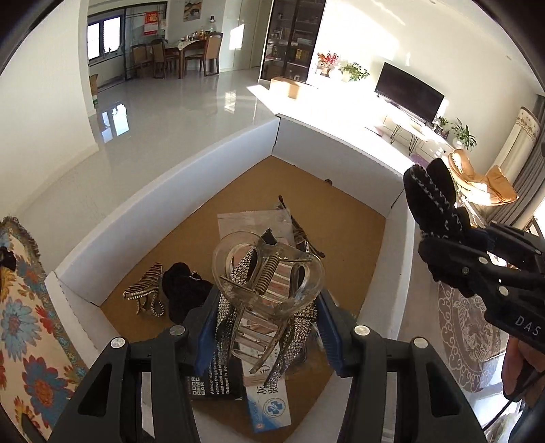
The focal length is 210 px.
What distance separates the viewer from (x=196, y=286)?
0.195 metres

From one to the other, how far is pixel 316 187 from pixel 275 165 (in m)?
0.102

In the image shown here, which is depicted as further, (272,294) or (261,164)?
(261,164)

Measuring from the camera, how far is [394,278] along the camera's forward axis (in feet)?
0.694

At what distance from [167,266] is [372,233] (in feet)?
1.163

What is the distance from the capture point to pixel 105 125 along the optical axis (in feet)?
5.210

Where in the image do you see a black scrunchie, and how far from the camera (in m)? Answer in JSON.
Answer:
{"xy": [184, 289], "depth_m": 0.189}

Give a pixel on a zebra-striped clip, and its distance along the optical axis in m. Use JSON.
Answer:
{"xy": [142, 289], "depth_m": 0.182}

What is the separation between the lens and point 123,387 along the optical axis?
0.042m

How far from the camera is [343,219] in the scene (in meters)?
0.370

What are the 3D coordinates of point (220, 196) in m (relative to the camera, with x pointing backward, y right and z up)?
(-0.355, -0.081, 0.069)

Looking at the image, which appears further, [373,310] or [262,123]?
[262,123]

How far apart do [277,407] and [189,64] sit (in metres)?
4.920

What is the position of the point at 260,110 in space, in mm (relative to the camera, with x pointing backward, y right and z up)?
(-2038, -77, 1398)

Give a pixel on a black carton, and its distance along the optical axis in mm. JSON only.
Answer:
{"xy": [211, 381], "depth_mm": 165}

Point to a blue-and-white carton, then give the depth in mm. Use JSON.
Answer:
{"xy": [268, 405], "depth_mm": 161}

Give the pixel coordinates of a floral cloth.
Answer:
(20, 323)

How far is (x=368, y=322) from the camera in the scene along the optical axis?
0.709ft

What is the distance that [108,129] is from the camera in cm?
154.2

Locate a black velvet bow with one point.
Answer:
(432, 197)

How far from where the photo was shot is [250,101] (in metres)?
2.186

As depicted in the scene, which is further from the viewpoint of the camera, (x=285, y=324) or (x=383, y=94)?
(x=383, y=94)

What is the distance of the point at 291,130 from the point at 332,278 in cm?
30.8
